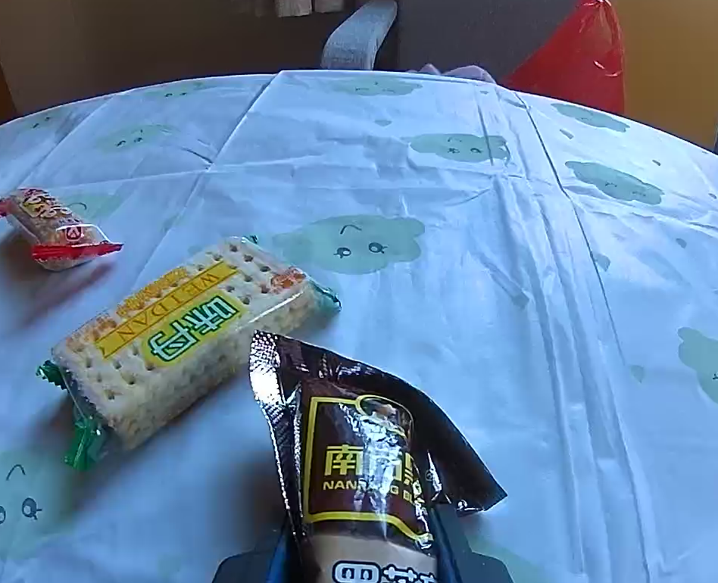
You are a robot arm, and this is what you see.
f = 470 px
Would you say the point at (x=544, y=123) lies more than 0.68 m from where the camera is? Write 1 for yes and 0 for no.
0
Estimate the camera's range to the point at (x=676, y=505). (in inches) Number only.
4.5
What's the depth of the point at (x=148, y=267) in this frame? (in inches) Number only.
8.0
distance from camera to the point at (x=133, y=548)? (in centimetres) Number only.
10.7
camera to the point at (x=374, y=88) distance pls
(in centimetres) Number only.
35.9
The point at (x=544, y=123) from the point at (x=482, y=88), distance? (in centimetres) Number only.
7.2
